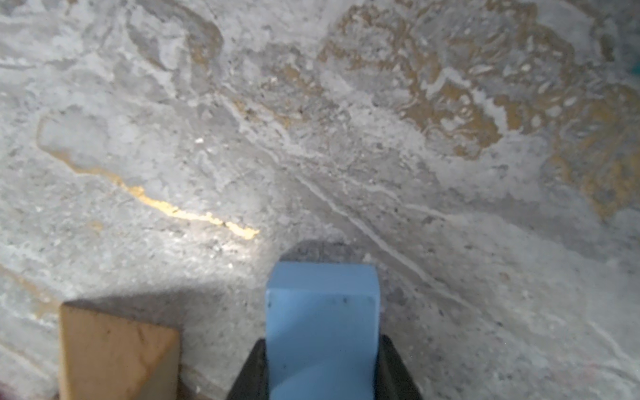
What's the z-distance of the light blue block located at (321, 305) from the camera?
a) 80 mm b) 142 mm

a)

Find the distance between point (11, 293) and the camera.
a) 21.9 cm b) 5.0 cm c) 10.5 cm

c)

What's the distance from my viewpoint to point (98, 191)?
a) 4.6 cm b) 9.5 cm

b)

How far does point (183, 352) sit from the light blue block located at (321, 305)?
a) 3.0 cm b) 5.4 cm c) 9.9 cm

b)

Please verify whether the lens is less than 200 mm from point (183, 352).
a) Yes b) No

a)

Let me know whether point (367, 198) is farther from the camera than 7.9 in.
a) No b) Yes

a)

